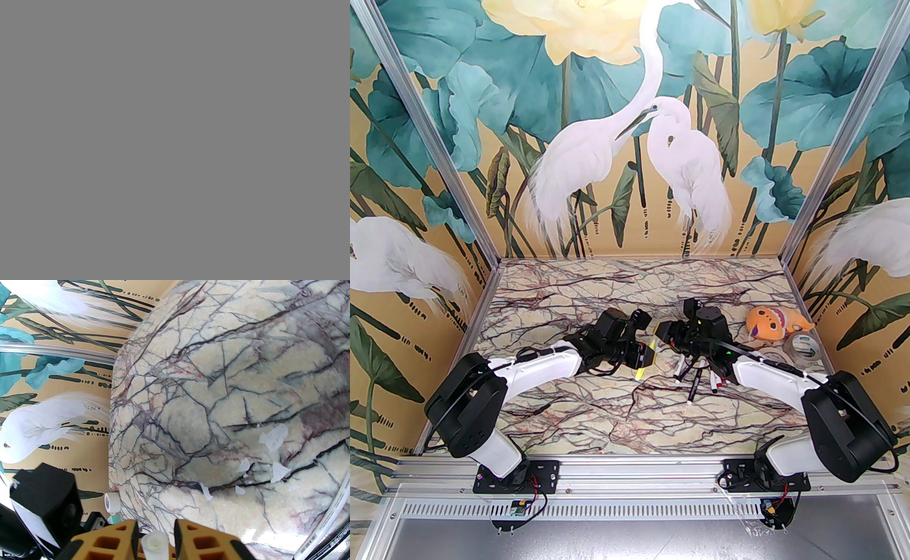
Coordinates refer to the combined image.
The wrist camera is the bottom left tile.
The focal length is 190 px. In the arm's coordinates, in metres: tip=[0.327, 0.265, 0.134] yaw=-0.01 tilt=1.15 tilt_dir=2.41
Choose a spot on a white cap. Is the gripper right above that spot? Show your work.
White cap: at (154, 545)
Spot straight below the gripper: (269, 478)
Offset right in the picture ≈ -0.004 m
Offset up in the picture ≈ -0.022 m
Picture right, in the arm's axes = (cos(yaw), sin(yaw)) = (cos(-0.01), sin(-0.01)) = (1.000, -0.010)
Picture up, in the arm's axes = (-sin(yaw), cos(yaw)) = (0.010, 1.000)
Move = offset right × picture right + offset up × picture up = -0.004 × (1.000, -0.010) + (-0.022) × (0.010, 1.000) = (-0.004, -0.022) m
Goal = tip + move = (0.327, 0.265) + (-0.004, -0.022) = (0.323, 0.243) m
Length of the move = √((-0.004)² + (-0.022)²) = 0.022 m
Lined up (within 0.02 m)? 0.022 ≥ 0.02, so no
